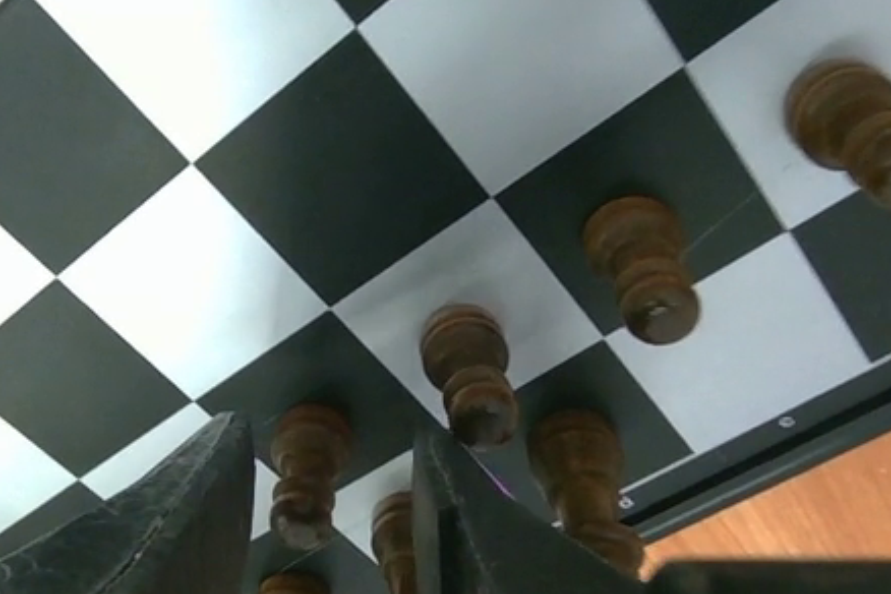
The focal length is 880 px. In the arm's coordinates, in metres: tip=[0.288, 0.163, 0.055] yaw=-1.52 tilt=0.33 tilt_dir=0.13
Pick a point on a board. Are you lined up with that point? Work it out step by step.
Board: pixel (33, 147)
Spot straight below the gripper: (336, 369)
Offset right in the picture: about -0.049 m
Offset up in the picture: about 0.045 m
Picture right, in the arm's axes = (cos(yaw), sin(yaw)) = (cos(-1.52), sin(-1.52)) = (0.051, -0.999)
Picture up, in the arm's axes = (-sin(yaw), cos(yaw)) = (0.999, 0.051)
Move = offset right * picture right + offset up * picture up = -0.049 * (0.051, -0.999) + 0.045 * (0.999, 0.051) = (0.042, 0.051) m
New position = tip + move = (0.288, 0.163) + (0.042, 0.051) = (0.330, 0.214) m
Length of the move = sqrt(0.042^2 + 0.051^2) = 0.066 m
Lined up (within 0.02 m)? 0.066 >= 0.02, so no
